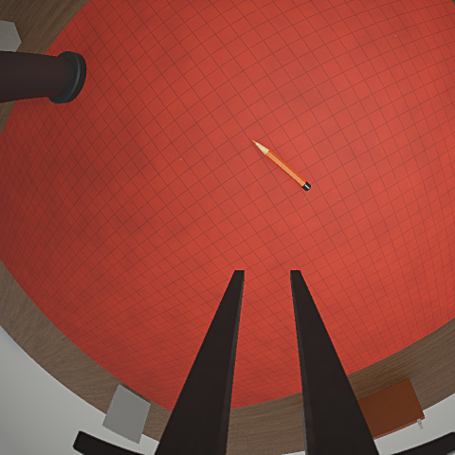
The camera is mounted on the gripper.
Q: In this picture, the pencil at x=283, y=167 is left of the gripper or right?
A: right
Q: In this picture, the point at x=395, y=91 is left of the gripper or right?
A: right
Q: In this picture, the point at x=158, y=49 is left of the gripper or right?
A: left
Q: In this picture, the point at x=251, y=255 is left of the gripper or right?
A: left
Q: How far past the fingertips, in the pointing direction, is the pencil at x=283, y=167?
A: 0.232 m
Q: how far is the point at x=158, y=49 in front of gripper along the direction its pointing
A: 0.239 m
